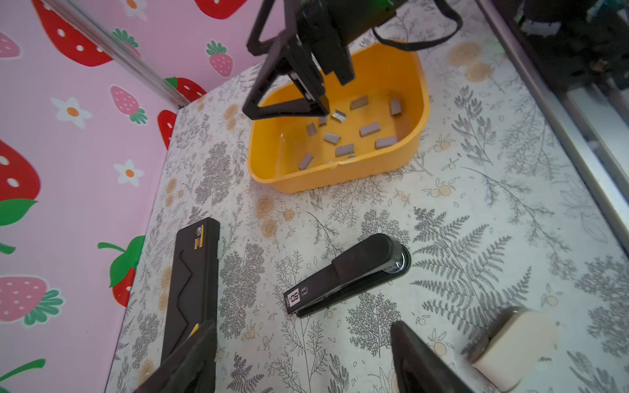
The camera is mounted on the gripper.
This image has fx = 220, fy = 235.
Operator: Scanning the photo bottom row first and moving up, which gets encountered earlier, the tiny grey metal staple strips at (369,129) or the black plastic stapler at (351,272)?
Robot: The black plastic stapler.
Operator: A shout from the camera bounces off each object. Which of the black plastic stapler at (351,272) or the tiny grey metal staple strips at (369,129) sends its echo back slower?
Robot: The tiny grey metal staple strips.
